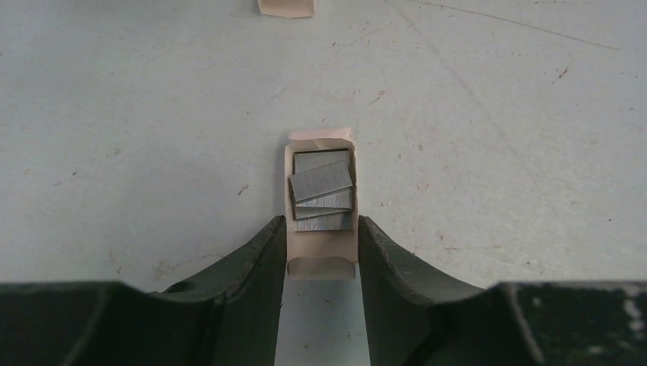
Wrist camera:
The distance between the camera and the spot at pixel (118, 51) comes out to 18.9 cm.
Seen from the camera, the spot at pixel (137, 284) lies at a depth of 16.3 cm.
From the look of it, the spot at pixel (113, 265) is 16.6 cm from the camera.
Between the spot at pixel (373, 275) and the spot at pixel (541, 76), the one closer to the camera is the spot at pixel (373, 275).
